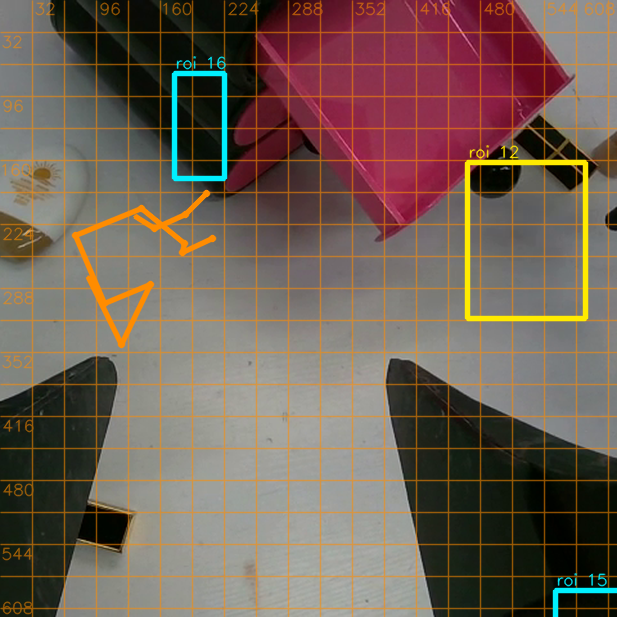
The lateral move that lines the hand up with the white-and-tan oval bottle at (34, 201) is 6in left.
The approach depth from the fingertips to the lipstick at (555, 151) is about 13in.
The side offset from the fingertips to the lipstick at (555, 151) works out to 10in right.
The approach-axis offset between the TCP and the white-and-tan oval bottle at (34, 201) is 8in.
